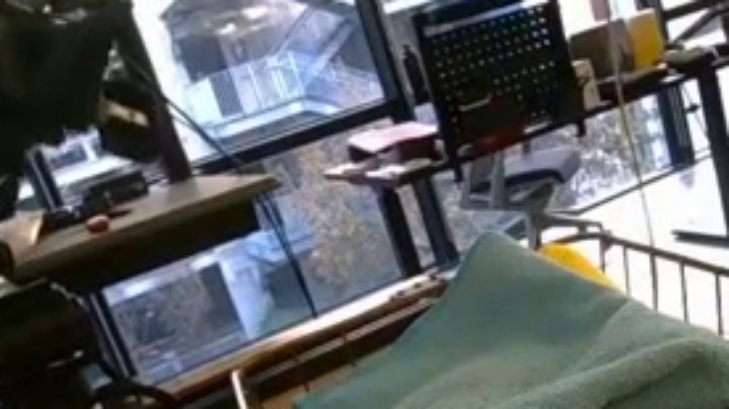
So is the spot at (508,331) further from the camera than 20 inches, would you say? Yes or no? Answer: no
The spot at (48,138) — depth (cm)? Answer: 64.0 centimetres
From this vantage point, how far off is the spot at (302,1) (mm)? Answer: 3750 millimetres
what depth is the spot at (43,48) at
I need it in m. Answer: 0.597 metres
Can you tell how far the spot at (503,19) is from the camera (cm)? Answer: 245.9 centimetres
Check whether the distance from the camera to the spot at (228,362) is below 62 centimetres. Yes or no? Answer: no
